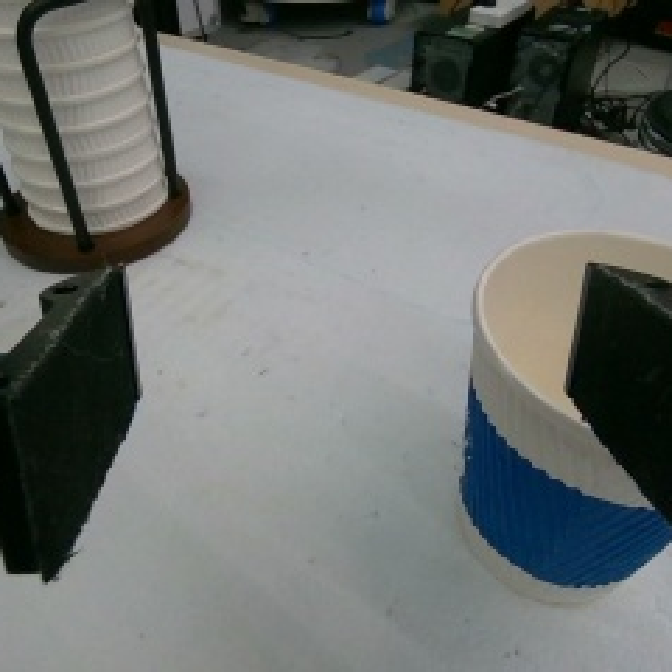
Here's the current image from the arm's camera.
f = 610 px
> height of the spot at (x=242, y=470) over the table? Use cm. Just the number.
0.0
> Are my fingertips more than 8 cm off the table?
Yes
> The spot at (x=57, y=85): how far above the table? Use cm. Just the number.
8.9
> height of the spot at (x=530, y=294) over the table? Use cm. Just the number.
7.8
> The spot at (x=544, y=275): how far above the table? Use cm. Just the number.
8.1
